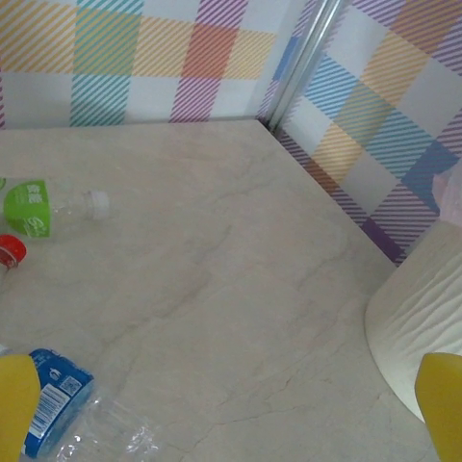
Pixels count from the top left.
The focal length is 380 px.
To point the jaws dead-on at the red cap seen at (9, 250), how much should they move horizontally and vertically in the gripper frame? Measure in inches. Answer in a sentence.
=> Go 7.7 inches left and 3.7 inches down.
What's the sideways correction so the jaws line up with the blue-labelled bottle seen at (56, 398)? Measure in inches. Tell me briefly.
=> Best guess: 4.5 inches left.
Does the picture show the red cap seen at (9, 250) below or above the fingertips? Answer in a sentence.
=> The red cap seen at (9, 250) appears above the fingertips in the picture.
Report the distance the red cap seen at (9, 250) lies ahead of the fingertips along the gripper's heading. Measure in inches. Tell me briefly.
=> Close to 9.2 inches.
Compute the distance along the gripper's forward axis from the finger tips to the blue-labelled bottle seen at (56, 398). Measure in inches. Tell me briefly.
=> 4.5 inches more.
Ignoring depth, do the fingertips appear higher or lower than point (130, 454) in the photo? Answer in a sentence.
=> The fingertips are higher in the photo.
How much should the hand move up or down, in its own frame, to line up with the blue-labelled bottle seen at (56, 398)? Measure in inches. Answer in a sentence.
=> Go 5.6 inches down.
